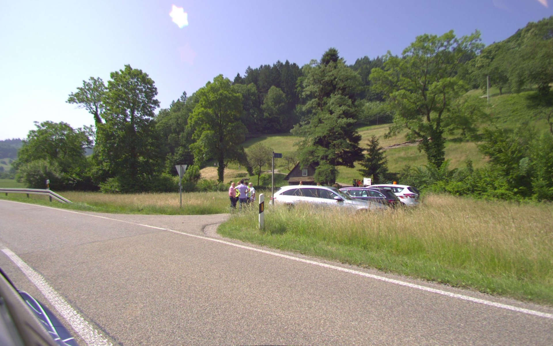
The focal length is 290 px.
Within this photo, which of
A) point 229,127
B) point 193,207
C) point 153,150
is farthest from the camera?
point 229,127

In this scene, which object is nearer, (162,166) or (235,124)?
(162,166)

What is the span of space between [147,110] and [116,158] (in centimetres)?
864

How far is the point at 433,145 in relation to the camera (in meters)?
38.4

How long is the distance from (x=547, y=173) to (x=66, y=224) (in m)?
29.3

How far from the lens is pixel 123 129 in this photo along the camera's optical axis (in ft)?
142

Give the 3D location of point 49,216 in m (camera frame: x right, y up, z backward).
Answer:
(-8.14, -1.58, -10.51)

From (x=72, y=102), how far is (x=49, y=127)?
856cm

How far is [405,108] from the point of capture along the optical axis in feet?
138

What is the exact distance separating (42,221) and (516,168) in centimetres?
3056

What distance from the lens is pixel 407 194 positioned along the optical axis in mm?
14635

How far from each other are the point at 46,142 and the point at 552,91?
108 meters

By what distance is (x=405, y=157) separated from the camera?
61.3 m

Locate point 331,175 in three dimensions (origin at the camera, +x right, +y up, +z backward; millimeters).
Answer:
(8242, -442, -40062)

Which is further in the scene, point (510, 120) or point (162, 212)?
point (510, 120)

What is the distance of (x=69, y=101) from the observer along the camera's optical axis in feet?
145

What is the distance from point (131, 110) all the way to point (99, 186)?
12.6 metres

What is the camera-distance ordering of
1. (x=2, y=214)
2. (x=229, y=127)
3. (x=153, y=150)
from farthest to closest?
(x=229, y=127), (x=153, y=150), (x=2, y=214)

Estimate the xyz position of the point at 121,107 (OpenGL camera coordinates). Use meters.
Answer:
(-24.21, 10.03, -46.03)

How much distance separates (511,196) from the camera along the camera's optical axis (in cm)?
2193

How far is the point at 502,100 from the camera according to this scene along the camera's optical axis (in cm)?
7417

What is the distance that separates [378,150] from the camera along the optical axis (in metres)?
43.1
